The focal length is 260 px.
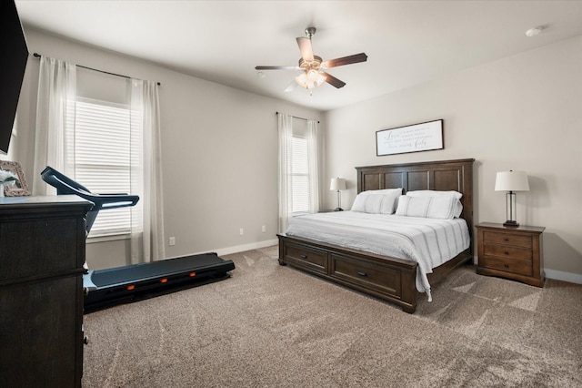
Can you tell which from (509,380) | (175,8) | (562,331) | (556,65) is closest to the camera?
(509,380)

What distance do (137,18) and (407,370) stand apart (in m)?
3.97

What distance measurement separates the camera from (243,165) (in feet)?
15.7

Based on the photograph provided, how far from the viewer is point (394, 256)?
2586 mm

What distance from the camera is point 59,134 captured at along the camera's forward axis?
3.03 metres

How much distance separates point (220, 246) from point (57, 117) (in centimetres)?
277

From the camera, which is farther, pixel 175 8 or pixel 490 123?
pixel 490 123

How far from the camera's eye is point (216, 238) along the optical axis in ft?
14.5

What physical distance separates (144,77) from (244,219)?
2.69 meters

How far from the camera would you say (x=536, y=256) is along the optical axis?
116 inches

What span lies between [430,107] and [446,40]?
137cm

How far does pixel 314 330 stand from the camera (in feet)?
7.02

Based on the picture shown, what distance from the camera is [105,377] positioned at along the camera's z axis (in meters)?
1.62

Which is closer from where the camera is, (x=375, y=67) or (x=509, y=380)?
(x=509, y=380)

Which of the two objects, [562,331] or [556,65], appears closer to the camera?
[562,331]

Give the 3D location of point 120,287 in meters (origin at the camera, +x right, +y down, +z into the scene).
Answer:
(-1.73, 0.95, 2.61)

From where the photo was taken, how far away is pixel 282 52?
11.3 feet

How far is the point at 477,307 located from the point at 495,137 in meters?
2.54

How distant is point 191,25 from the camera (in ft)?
9.36

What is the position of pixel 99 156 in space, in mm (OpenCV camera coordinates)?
(-2483, -490, 3336)

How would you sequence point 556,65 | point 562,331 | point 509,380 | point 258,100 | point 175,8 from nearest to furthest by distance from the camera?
point 509,380
point 562,331
point 175,8
point 556,65
point 258,100

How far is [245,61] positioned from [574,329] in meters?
4.47

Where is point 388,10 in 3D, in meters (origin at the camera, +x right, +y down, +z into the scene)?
(0.99, -1.86, 2.62)
